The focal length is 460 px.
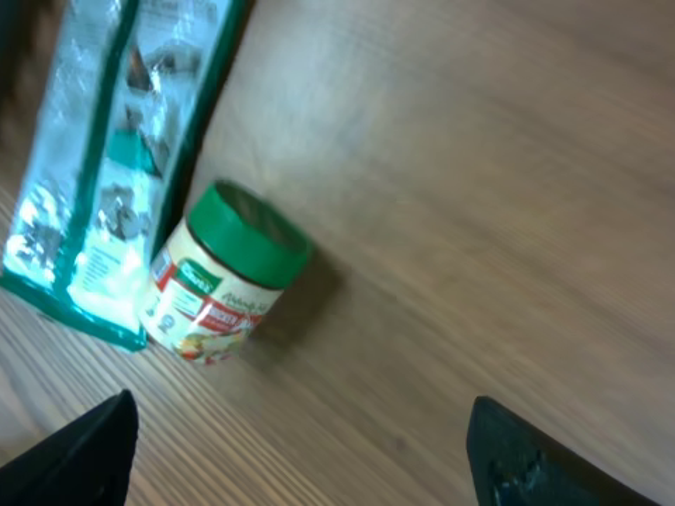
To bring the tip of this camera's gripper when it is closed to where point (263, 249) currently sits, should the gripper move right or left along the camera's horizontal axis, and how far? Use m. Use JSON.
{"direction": "left", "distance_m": 0.028}

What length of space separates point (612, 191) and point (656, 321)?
0.065 meters

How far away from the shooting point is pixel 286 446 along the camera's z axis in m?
0.284

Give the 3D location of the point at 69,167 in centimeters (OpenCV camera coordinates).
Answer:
(-18.9, -6.0, 30.6)

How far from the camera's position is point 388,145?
0.856 ft

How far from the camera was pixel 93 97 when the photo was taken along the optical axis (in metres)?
0.296

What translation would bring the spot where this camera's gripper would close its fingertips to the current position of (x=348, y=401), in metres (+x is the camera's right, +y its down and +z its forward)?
(0.013, 0.054, 0.178)

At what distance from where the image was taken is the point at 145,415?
31.4 centimetres

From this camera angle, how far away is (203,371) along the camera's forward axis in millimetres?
299

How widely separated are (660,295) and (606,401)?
58 mm

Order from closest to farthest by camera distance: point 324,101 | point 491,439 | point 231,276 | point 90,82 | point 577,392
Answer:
point 491,439, point 231,276, point 577,392, point 324,101, point 90,82

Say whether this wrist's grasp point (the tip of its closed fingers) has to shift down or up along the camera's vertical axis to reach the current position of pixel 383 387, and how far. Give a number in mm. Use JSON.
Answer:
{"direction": "down", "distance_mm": 43}

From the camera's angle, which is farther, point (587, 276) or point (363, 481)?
point (363, 481)

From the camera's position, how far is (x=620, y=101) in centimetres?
23.0

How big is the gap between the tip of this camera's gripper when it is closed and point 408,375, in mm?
178

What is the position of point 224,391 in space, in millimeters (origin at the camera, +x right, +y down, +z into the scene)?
(-75, 91, 295)

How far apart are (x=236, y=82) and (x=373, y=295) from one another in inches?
6.26

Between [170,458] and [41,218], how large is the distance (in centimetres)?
19.6

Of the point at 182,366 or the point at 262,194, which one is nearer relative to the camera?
the point at 262,194

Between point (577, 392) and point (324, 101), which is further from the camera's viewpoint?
point (324, 101)

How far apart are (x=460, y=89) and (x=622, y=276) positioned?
12.4 cm

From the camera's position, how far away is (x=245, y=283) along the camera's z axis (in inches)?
8.71

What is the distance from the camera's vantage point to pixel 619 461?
23.6cm

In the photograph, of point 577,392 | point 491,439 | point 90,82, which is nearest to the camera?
point 491,439

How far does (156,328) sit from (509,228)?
190 millimetres

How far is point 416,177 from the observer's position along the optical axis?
0.257 meters

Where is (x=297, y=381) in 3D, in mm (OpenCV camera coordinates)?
(-25, 79, 281)
